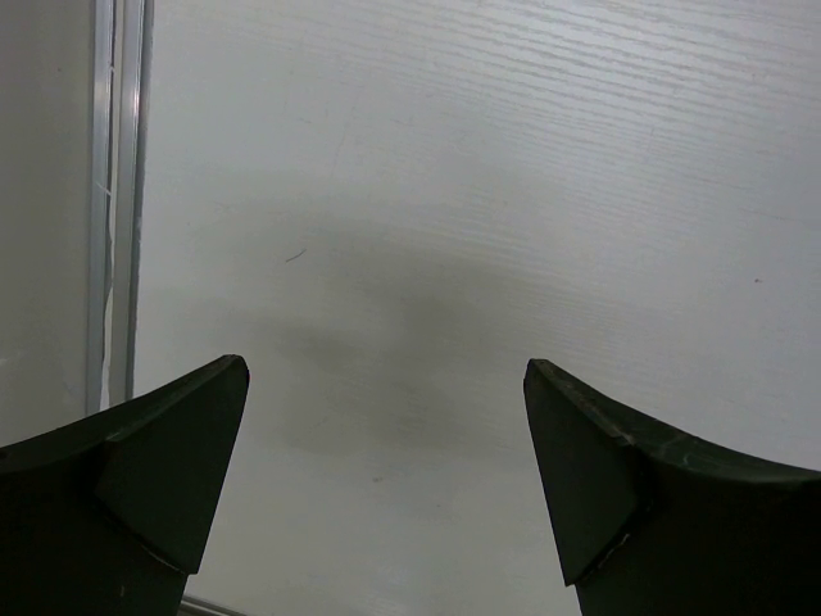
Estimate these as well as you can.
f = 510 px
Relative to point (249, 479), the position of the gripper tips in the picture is higher.
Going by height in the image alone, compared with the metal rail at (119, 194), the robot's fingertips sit lower.
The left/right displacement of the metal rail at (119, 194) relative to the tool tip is 14.6 centimetres to the left.
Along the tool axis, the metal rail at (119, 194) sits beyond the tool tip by 13.5 centimetres.
